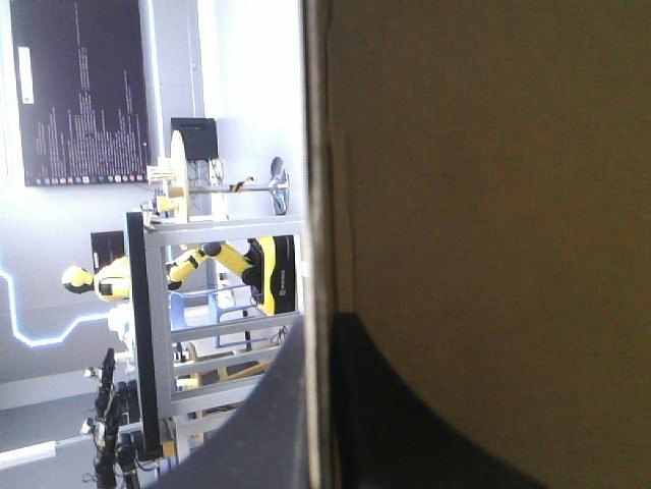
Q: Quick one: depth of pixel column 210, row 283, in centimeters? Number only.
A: 484.3
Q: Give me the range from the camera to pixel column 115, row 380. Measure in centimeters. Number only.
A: 218.6
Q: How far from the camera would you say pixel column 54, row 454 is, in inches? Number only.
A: 70.0
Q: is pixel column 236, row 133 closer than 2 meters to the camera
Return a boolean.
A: False
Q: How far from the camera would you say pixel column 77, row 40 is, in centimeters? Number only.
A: 489.1
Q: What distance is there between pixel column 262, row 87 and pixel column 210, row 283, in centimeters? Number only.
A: 215.3
